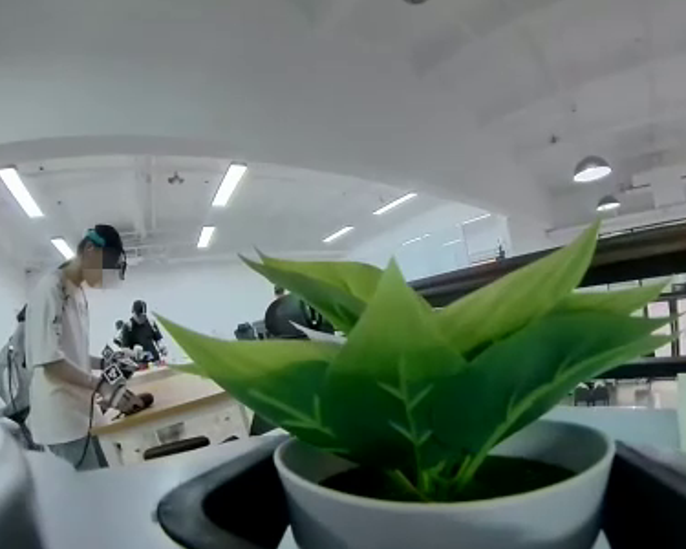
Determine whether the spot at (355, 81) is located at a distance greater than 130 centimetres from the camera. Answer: yes
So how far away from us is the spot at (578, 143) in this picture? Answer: Maybe 3.605 metres.
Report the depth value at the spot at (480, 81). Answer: About 2.973 metres from the camera.
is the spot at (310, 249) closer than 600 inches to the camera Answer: yes
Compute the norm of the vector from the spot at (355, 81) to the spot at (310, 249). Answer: I'd say 5.301 metres.
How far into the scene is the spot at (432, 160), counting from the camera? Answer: I'd say 3.106 metres.
